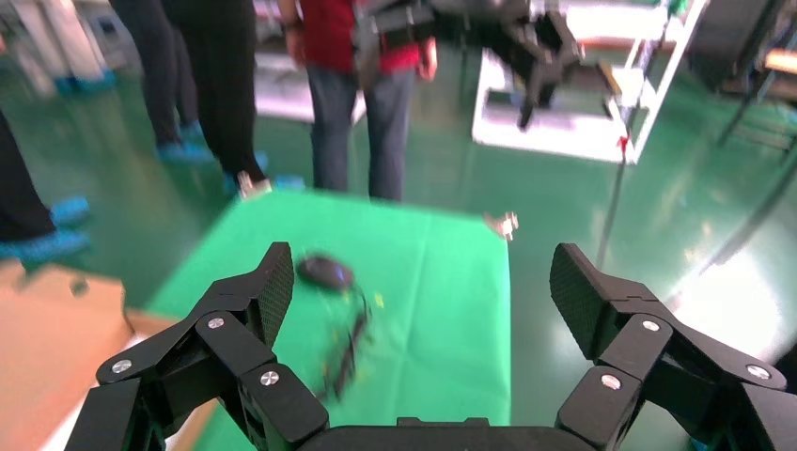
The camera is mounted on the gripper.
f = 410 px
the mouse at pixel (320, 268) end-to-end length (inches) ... 3.7
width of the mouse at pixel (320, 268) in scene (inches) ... 2.1
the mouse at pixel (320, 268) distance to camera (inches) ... 26.9
